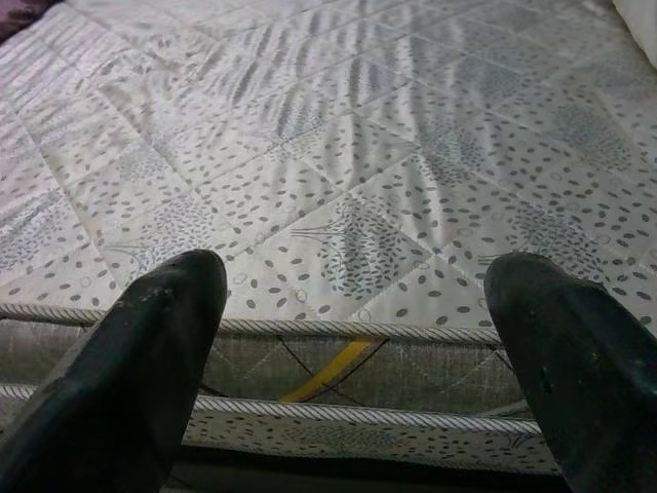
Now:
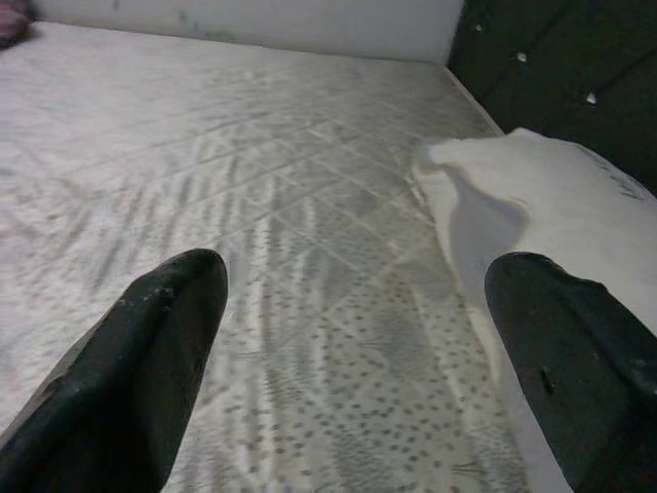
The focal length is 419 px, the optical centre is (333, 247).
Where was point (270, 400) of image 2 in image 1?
[434, 179]
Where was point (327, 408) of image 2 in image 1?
[506, 187]
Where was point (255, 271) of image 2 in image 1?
[400, 78]
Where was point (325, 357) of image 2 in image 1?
[496, 144]
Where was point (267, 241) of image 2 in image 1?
[410, 54]
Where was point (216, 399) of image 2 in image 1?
[371, 177]
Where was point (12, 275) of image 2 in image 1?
[162, 94]
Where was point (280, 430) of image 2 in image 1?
[450, 204]
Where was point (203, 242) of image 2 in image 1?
[340, 60]
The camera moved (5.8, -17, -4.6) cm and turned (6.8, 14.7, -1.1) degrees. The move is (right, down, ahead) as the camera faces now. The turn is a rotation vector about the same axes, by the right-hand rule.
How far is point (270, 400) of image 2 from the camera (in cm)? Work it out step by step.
Match in image 1: (434, 179)
Lens distortion: small
Corrected for the turn = (434, 179) rotated by (-6.8, -14.7, 1.1) degrees = (325, 232)
Parallax in y = 232 − 400 = -168 px
Pixels from centre = 232 − 247 = -15 px
Depth = (focal length × move down − pixels from centre × move ahead) ÷ parallax = (419 × (-17) − (-15) × (-4.6)) ÷ (-168) = (-7123 − 69) ÷ (-168) = -7192 ÷ (-168) = 42.8 cm
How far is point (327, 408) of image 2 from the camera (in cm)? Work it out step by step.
Match in image 1: (506, 187)
Lens distortion: small
Corrected for the turn = (506, 187) rotated by (-6.8, -14.7, 1.1) degrees = (389, 242)
Parallax in y = 242 − 408 = -166 px
Pixels from centre = 242 − 247 = -5 px
Depth = (focal length × move down − pixels from centre × move ahead) ÷ parallax = (419 × (-17) − (-5) × (-4.6)) ÷ (-166) = (-7123 − 23) ÷ (-166) = -7146 ÷ (-166) = 43.0 cm
